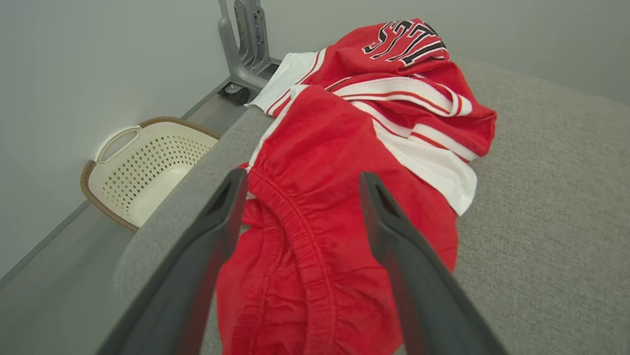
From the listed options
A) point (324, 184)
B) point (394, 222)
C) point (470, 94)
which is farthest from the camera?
point (470, 94)

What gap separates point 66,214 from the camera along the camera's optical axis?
1.732 ft

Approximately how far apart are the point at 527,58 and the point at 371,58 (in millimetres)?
451

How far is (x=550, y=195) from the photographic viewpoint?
0.25 m

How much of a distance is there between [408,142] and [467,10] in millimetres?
450

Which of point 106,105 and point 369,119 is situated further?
point 106,105

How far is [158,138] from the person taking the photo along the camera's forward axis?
2.050 ft

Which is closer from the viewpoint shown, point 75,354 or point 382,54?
point 382,54

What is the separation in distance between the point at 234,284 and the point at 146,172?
57.1cm

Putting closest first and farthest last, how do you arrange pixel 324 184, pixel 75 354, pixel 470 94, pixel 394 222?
pixel 394 222, pixel 324 184, pixel 470 94, pixel 75 354

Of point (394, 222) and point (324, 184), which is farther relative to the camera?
point (324, 184)

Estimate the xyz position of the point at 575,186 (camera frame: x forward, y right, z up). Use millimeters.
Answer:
(253, 231, -8)

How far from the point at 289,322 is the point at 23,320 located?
617 mm

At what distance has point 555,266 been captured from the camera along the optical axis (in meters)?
0.21

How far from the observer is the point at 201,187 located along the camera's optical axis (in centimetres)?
25.8

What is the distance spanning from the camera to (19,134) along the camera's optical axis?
0.39 metres

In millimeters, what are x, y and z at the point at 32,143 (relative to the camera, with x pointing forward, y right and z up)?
(415, -480, 56)

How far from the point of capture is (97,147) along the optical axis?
0.53 m

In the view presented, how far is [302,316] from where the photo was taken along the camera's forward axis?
0.16 metres

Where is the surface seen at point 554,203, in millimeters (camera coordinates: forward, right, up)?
(242, 201, -22)

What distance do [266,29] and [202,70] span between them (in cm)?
20.3

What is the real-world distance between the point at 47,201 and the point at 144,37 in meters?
0.37

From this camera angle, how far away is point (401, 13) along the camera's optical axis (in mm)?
556
